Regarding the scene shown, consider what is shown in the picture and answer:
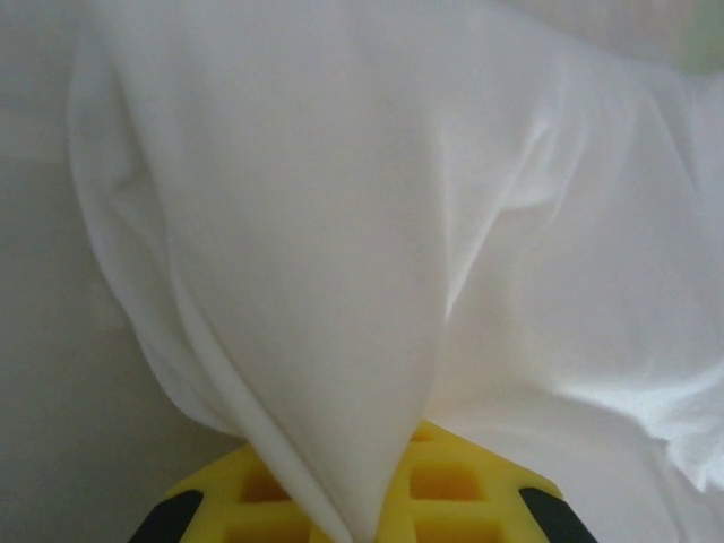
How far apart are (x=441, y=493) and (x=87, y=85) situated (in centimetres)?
9.1

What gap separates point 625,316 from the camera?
163mm

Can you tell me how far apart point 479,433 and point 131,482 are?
0.088 metres

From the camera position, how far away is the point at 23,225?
7.2cm

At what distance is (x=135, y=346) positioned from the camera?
0.083 meters

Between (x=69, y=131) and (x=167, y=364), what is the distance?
4.3cm

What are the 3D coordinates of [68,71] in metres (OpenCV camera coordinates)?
(-0.048, -0.034, 0.074)

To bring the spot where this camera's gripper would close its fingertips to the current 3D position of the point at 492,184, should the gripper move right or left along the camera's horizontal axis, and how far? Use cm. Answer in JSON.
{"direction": "right", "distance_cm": 3.9}

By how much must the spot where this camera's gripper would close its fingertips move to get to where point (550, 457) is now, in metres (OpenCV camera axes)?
(0.061, 0.023, 0.046)

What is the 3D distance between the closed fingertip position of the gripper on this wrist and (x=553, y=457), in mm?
82

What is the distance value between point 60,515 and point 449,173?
11.2 cm

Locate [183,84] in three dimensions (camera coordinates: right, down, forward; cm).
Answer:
(-3.2, -3.5, 8.1)

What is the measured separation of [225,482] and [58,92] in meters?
0.069

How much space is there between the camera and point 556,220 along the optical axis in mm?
148

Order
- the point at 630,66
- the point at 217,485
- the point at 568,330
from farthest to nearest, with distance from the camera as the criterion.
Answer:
the point at 630,66 > the point at 568,330 > the point at 217,485

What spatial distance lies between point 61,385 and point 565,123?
15.9cm

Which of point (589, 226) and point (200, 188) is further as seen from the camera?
point (589, 226)

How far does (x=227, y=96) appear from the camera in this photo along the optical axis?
0.084 meters

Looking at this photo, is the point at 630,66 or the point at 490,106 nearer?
the point at 490,106

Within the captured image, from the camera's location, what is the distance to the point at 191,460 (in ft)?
0.296

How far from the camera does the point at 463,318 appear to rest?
12.1cm

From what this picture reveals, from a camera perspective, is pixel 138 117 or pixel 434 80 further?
pixel 434 80

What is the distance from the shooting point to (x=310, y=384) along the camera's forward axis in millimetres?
69

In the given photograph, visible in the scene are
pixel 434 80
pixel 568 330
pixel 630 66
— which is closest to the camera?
pixel 434 80

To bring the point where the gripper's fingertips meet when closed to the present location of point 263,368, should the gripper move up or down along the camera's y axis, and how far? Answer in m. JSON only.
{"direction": "up", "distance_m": 0.020}

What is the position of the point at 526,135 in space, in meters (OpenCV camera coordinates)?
(0.053, -0.043, 0.138)

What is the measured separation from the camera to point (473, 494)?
6.4cm
